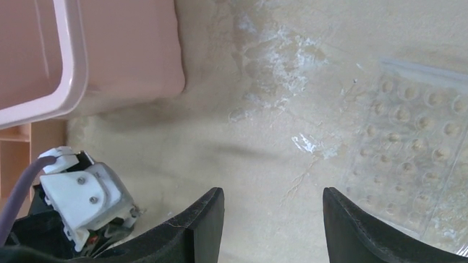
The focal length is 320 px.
> How far does the hand need to go straight ahead to be even with the pink bin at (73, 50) (cm)?
10.2
> need to line the fingers up with the pink bin, which way, left or right?
left
